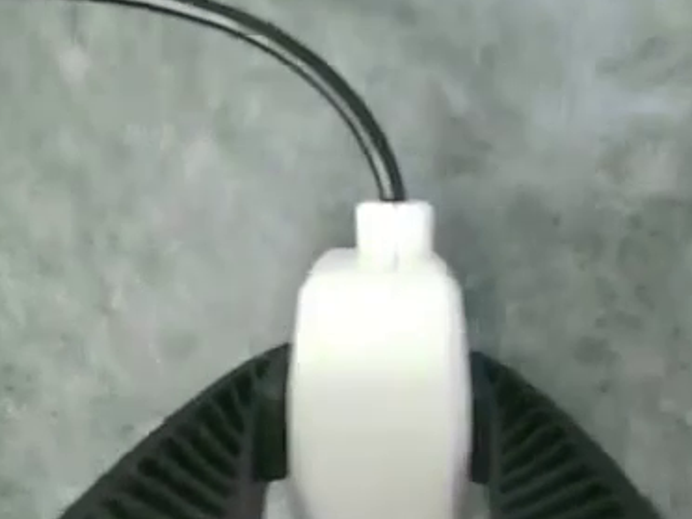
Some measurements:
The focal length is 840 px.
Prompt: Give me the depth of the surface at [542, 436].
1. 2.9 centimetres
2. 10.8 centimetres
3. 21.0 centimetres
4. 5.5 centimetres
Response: 2

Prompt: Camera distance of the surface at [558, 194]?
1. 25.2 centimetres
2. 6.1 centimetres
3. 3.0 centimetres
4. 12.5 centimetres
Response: 4

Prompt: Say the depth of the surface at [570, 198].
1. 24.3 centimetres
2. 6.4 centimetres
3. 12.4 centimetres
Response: 3

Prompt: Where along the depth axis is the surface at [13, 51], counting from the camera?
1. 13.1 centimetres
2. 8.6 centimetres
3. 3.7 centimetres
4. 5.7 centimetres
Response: 1

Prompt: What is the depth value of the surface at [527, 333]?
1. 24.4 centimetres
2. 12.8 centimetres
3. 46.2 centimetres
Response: 2

